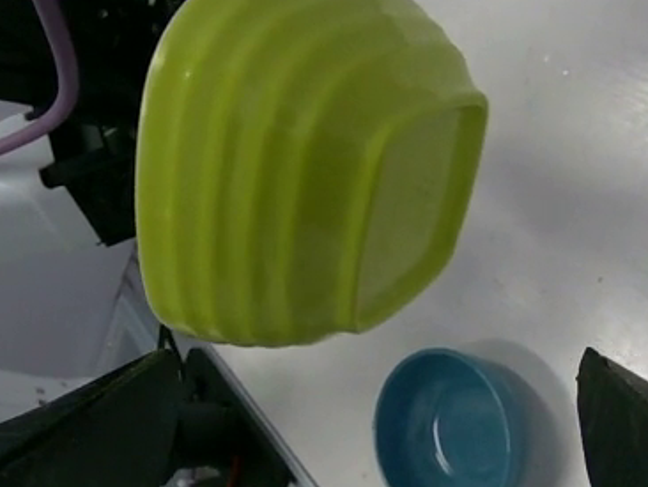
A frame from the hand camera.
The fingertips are 27.9 cm off the work surface.
